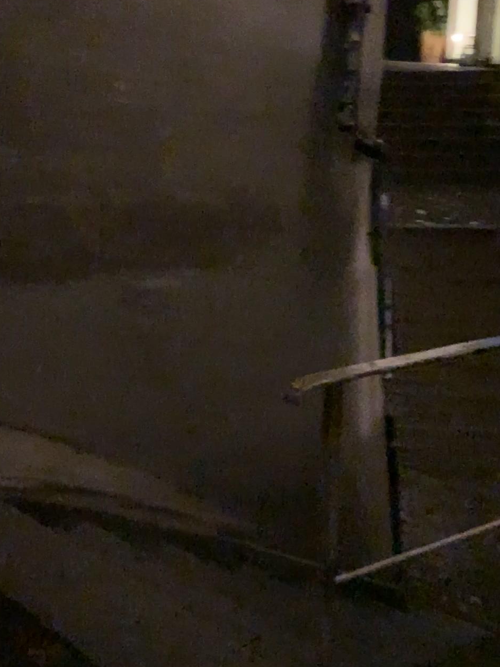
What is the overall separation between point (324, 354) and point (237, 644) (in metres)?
1.67

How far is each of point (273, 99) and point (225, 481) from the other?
168cm

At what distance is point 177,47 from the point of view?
3.16 metres

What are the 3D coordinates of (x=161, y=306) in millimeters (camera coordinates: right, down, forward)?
(-367, -112, 3492)

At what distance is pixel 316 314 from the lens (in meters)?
3.68

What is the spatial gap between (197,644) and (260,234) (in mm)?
1764

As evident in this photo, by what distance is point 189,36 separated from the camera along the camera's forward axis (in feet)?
10.4

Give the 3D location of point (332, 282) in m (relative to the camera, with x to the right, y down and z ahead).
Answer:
(0.35, -0.22, 3.64)

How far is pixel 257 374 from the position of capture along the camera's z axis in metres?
3.71

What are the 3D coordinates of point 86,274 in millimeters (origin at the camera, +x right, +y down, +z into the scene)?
(-659, -236, 3366)

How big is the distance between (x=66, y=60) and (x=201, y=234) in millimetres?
863

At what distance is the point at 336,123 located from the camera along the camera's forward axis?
341cm

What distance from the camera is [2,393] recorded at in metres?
3.44

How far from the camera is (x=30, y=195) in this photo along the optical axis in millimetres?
3198

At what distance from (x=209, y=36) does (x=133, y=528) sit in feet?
6.20

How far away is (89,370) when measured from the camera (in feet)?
11.5

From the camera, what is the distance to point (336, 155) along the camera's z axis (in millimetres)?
3454
